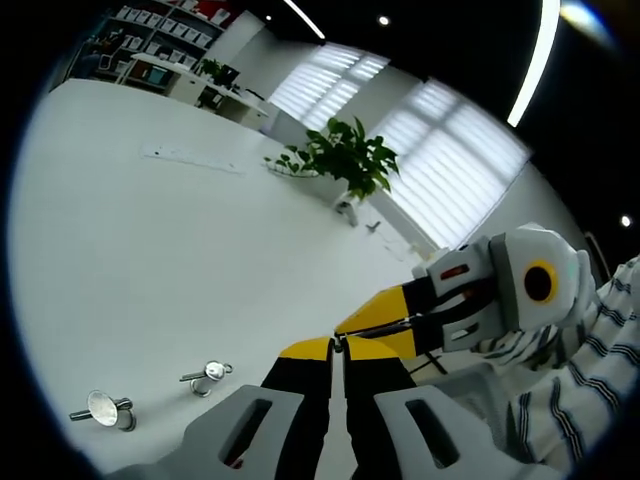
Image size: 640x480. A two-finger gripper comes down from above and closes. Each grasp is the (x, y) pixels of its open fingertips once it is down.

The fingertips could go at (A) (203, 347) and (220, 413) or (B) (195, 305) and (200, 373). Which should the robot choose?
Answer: A

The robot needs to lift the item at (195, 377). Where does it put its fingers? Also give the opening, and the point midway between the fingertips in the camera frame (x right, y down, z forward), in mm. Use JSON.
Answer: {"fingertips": [[198, 358], [206, 402]], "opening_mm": 35, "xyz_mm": [-95, 97, 107]}

